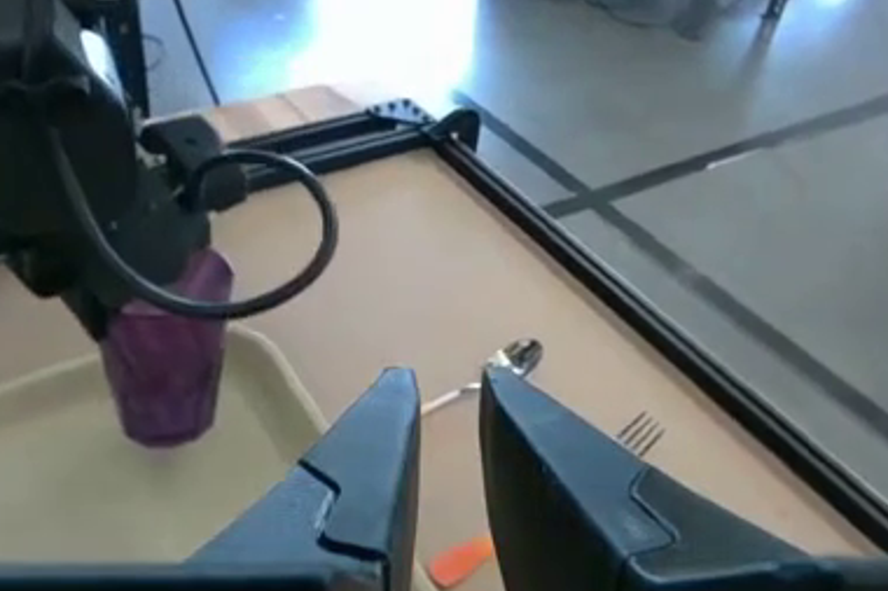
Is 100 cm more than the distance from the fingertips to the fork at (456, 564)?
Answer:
Yes.
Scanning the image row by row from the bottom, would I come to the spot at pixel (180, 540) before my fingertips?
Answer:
Yes.
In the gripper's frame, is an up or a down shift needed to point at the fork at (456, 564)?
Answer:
Down.
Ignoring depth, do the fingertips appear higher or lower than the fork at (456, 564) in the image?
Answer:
Higher.
